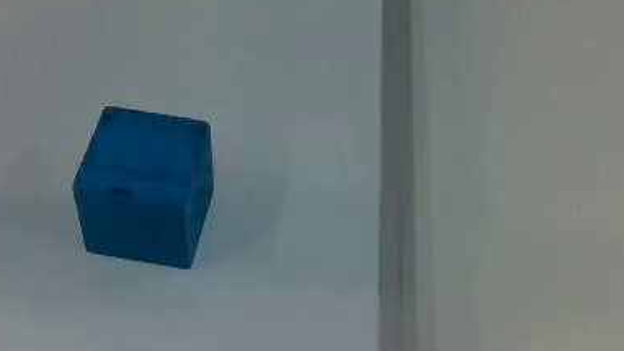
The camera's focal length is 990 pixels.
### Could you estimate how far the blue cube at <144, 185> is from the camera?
The camera is 425 millimetres from the blue cube at <144, 185>.

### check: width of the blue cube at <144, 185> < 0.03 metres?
No.

